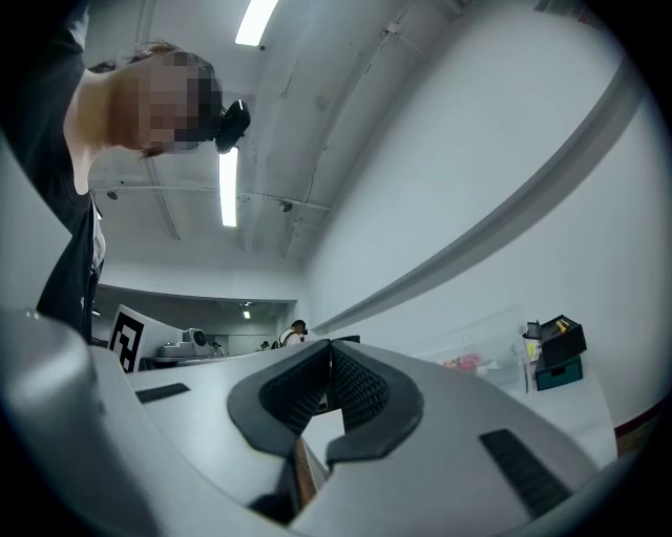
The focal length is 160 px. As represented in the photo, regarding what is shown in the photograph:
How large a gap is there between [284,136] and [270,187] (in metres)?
0.80

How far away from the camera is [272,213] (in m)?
2.66

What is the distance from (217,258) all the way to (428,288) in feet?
11.88

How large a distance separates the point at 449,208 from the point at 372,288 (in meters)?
0.94

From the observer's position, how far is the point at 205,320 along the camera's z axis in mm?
4172

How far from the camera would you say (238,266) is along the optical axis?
9.950 feet

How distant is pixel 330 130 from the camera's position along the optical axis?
4.777 feet

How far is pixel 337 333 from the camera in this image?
91.53 inches

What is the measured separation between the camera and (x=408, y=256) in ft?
3.65

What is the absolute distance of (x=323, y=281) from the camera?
2502 millimetres

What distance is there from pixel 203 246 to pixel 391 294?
144.27 inches

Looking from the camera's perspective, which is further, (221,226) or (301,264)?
(301,264)

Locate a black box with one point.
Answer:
(555, 339)

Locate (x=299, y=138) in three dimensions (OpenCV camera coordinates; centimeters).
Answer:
(-40.5, -161.8, 169.3)

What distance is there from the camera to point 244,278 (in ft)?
9.80

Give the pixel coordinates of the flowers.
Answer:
[459,362]

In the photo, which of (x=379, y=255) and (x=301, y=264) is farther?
(x=301, y=264)

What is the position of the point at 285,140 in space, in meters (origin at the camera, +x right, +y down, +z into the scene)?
(-0.591, -1.598, 1.669)

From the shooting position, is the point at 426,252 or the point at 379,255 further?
the point at 379,255
